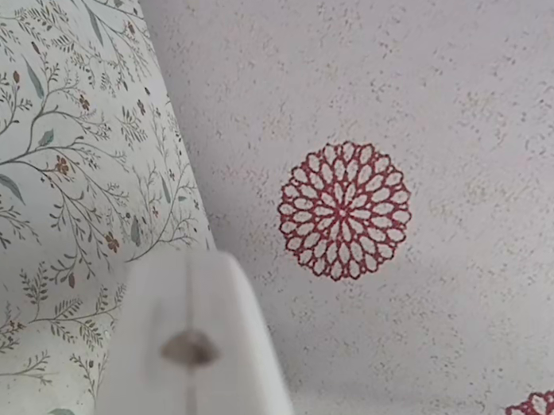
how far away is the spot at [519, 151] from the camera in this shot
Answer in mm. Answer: 698 mm
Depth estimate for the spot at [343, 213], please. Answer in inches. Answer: 29.1 in
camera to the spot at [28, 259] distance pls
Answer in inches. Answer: 13.5 in
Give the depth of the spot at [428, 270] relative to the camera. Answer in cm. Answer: 72.2 cm
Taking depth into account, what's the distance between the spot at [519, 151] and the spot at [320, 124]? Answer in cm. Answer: 23.4 cm
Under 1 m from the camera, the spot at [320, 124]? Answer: yes
